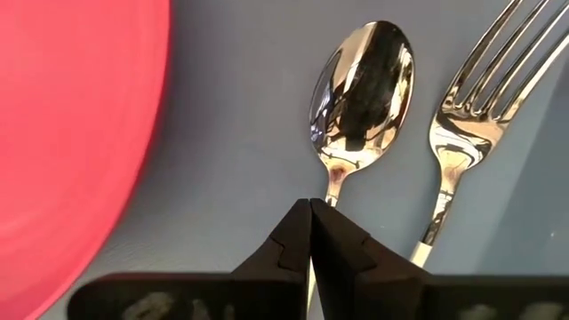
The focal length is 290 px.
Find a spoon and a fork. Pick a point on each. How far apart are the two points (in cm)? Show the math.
Spoon: at (364, 85), depth ≈ 10.2 cm
Fork: at (468, 127), depth ≈ 10.8 cm
Gap in the image plane ≈ 4.4 cm
Depth gap = 10.8 − 10.2 = 0.6 cm
Distance = √(gap in the image plane² + depth gap²) = √(4.4² + 0.6²) = 4.4 cm
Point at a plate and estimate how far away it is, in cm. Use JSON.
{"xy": [84, 52], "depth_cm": 11.5}
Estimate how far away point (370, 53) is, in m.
0.100
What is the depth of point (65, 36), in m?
0.116
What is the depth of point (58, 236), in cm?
11.6
